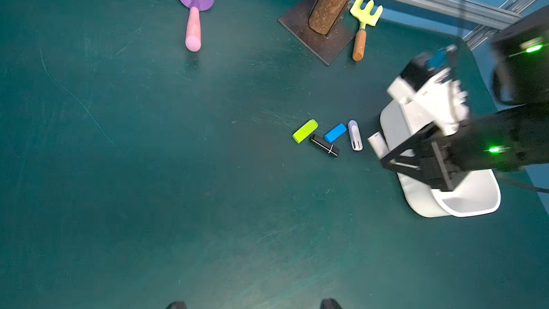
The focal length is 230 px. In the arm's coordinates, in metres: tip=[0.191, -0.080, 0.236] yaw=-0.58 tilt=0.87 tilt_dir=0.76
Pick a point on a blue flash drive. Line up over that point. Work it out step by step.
Blue flash drive: at (339, 130)
Where the gripper would land: (210, 269)
Gap right in the picture ≈ 0.212 m
Gap up in the picture ≈ 0.212 m
Picture right, in the arm's axes = (cos(yaw), sin(yaw)) = (cos(-0.58), sin(-0.58)) = (0.836, -0.548)
Picture up, in the arm's axes = (-sin(yaw), cos(yaw)) = (0.548, 0.836)
Move = gap right · picture right + gap up · picture up = 0.212 · (0.836, -0.548) + 0.212 · (0.548, 0.836) = (0.293, 0.061) m
Target = tip + move = (0.191, -0.080) + (0.293, 0.061) = (0.484, -0.019) m
Distance to move = √(0.293² + 0.061²) = 0.299 m
Already lined up (within 0.02 m)? 0.299 ≥ 0.02, so no
